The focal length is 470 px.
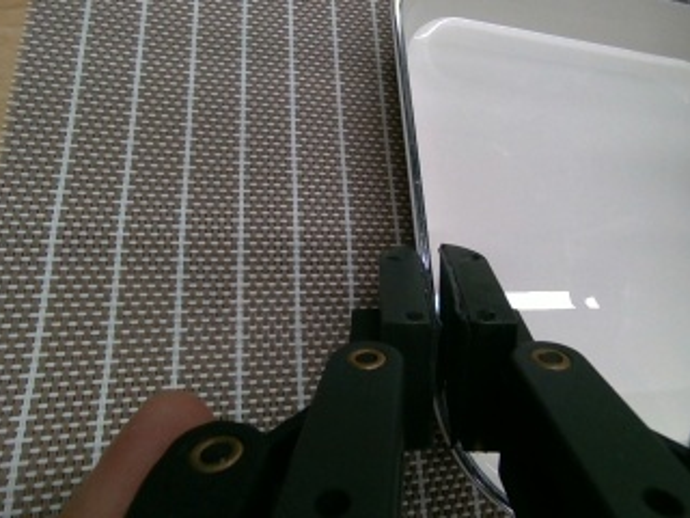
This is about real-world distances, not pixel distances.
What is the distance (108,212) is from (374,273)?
62 millimetres

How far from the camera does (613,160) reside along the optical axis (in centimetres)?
14.3

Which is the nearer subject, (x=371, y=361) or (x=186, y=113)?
(x=371, y=361)

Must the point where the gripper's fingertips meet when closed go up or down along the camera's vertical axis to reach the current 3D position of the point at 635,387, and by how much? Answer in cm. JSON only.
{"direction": "down", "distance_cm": 2.6}

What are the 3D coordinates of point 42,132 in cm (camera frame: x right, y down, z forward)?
(-6.8, -2.9, 11.1)

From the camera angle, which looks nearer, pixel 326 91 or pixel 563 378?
pixel 563 378

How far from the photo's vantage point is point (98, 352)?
0.327 ft

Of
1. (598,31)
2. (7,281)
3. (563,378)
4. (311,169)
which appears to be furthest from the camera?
(598,31)

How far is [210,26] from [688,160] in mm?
161

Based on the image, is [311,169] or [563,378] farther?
[311,169]

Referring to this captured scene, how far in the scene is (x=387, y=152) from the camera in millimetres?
128

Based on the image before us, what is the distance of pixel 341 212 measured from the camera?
12.0 centimetres

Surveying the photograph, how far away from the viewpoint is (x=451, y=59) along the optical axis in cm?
13.7

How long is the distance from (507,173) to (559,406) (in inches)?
3.25

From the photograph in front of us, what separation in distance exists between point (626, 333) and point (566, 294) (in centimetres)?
2.1

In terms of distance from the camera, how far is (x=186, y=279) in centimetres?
10.7

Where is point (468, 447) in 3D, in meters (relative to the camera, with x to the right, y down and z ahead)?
(0.021, 0.032, 0.078)

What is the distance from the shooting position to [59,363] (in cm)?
9.8

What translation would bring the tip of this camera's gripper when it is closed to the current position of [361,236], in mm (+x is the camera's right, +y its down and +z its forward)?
(-16, -12, 8)

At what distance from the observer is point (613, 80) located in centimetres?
15.6

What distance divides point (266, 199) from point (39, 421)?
0.06 meters

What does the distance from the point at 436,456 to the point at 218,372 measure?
4.9 centimetres

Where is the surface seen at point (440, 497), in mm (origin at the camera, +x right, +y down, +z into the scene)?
(19, 47, 91)

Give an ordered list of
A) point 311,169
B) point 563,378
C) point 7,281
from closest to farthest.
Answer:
point 563,378 → point 7,281 → point 311,169

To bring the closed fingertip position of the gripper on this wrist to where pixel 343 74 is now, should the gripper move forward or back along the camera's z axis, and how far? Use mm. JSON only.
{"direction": "forward", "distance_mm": 22}

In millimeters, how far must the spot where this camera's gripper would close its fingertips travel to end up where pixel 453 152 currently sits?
38

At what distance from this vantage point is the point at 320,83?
130 mm
